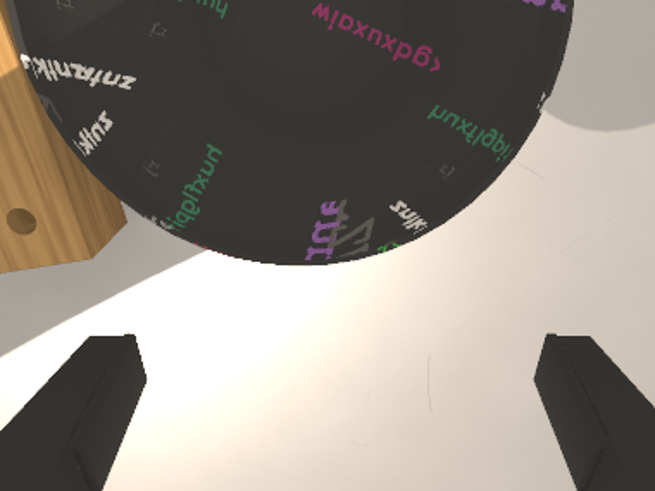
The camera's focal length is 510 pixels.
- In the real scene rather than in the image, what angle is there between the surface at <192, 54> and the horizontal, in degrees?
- About 42°
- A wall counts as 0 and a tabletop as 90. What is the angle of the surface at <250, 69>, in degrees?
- About 90°
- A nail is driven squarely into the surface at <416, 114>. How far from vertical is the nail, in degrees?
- About 46°
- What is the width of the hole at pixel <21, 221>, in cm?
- About 0.9 centimeters
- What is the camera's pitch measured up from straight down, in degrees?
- About 25°
